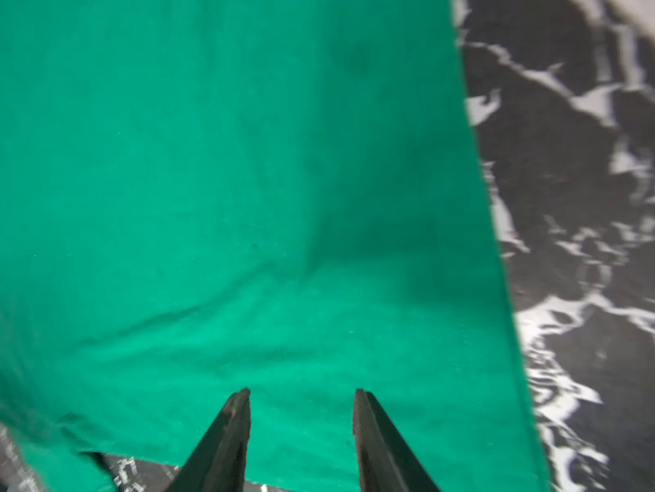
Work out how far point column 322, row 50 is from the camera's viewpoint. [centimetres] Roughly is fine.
About 12 cm
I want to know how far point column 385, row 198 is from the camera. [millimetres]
About 122 mm
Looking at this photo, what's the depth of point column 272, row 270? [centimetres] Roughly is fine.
About 15 cm
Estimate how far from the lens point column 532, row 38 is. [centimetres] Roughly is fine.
About 10 cm
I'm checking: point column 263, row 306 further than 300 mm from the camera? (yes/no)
No
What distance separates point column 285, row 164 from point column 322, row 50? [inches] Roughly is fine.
About 2 in
